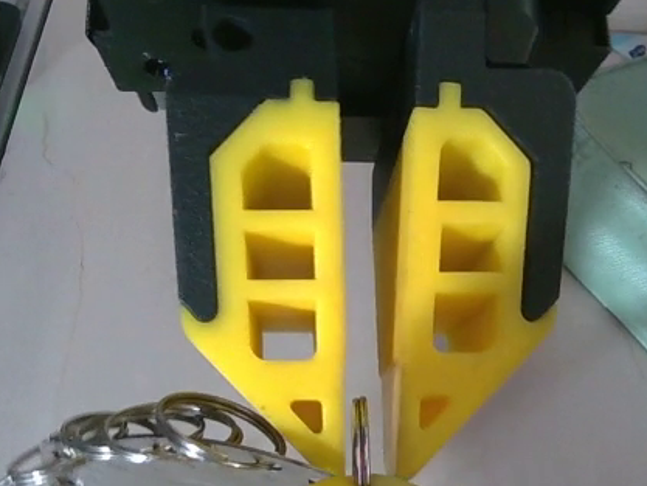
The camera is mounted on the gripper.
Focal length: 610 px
(1) i need the depth for pixel (300, 315)
A. 0.9 in
B. 4.0 in
C. 1.9 in
D. 0.4 in
Solution: B.
(2) Where along the depth axis is pixel (526, 247), counting from the camera?
A. 5.6 in
B. 3.9 in
C. 7.8 in
D. 11.0 in
Solution: B.
(3) How far does pixel (300, 315) sit from pixel (526, 247)?
A. 0.1 in
B. 1.5 in
C. 0.7 in
D. 0.3 in
Solution: B.
